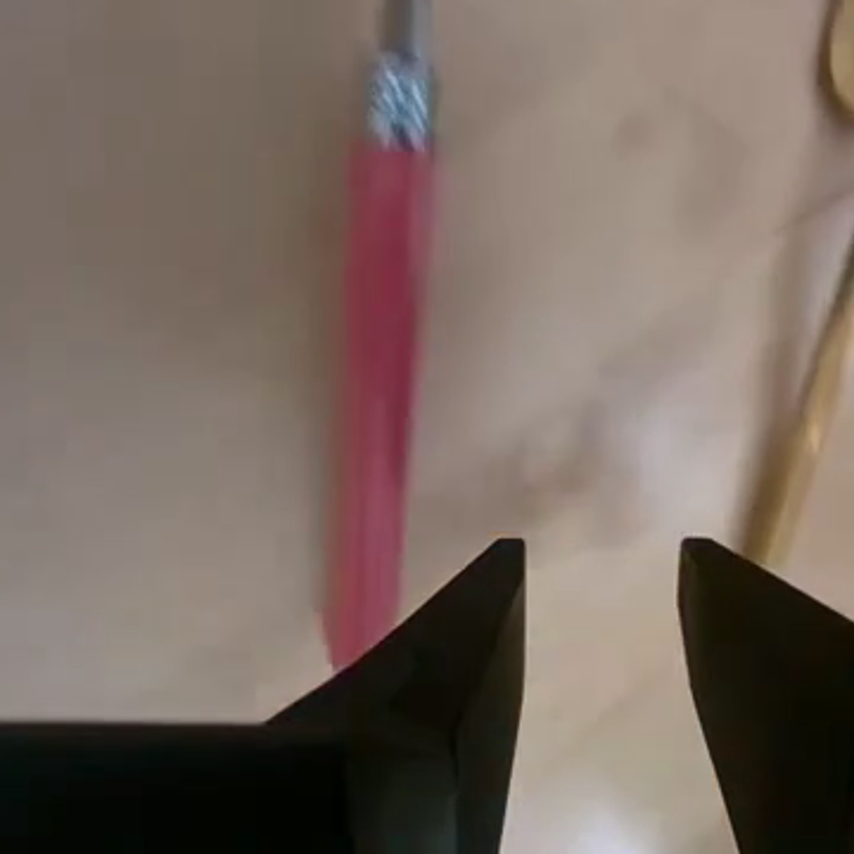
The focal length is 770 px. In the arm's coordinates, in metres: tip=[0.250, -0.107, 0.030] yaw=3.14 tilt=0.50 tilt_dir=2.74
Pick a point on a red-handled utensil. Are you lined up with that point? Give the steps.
Red-handled utensil: pixel (383, 357)
Where the gripper would land: (482, 434)
Error right in the picture ≈ -0.019 m
Error up in the picture ≈ 0.022 m
Picture right, in the arm's axes = (cos(yaw), sin(yaw)) = (cos(3.14), sin(3.14)) = (-1.000, 0.002)
Picture up, in the arm's axes = (-sin(yaw), cos(yaw)) = (-0.002, -1.000)
Move = error right × picture right + error up × picture up = -0.019 × (-1.000, 0.002) + 0.022 × (-0.002, -1.000) = (0.019, -0.022) m
Target = tip + move = (0.250, -0.107) + (0.019, -0.022) = (0.269, -0.129) m
Distance to move = √(0.019² + (-0.022)²) = 0.029 m
Lined up (within 0.02 m)? 0.029 ≥ 0.02, so no
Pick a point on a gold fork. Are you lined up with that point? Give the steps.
Gold fork: pixel (850, 288)
Where the gripper would land: (482, 434)
Error right in the picture ≈ 0.083 m
Error up in the picture ≈ 0.015 m
Picture right, in the arm's axes = (cos(yaw), sin(yaw)) = (cos(3.14), sin(3.14)) = (-1.000, 0.002)
Picture up, in the arm's axes = (-sin(yaw), cos(yaw)) = (-0.002, -1.000)
Move = error right × picture right + error up × picture up = 0.083 × (-1.000, 0.002) + 0.015 × (-0.002, -1.000) = (-0.083, -0.015) m
Target = tip + move = (0.250, -0.107) + (-0.083, -0.015) = (0.167, -0.122) m
Distance to move = √((-0.083)² + (-0.015)²) = 0.084 m
Lined up (within 0.02 m)? 0.084 ≥ 0.02, so no
